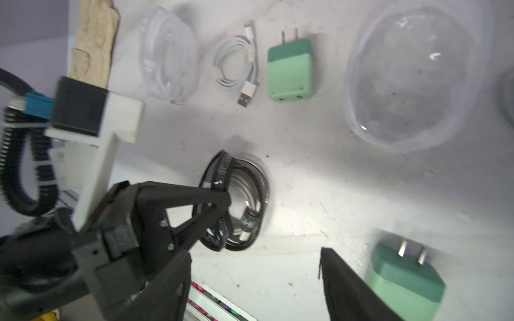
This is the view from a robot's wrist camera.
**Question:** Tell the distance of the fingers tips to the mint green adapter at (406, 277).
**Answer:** Looks like 5.0 inches.

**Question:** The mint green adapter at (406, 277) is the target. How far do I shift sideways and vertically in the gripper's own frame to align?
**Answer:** Move the gripper 4.5 inches to the right and 1.9 inches down.

